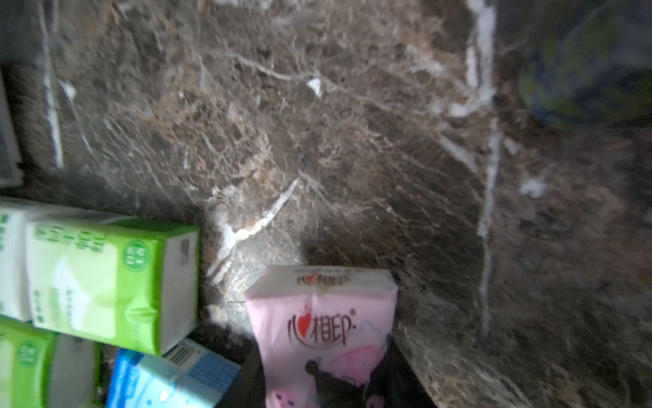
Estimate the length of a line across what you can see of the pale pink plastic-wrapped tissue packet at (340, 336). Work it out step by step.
Real size ≈ 4.0 cm
Opposite edges: (255, 336), (387, 336)
Size in pixels = 387 − 255 = 132 px
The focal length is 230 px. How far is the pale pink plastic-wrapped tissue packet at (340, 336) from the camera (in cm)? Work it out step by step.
Depth = focal length × real size ÷ size in pixels = 230 × 4.0 ÷ 132 = 7.0 cm
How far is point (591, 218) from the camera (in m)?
0.09
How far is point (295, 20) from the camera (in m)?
0.10
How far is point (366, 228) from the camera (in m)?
0.11
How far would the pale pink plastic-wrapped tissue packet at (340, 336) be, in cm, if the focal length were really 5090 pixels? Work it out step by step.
Depth = focal length × real size ÷ size in pixels = 5090 × 4.0 ÷ 132 = 154.2 cm
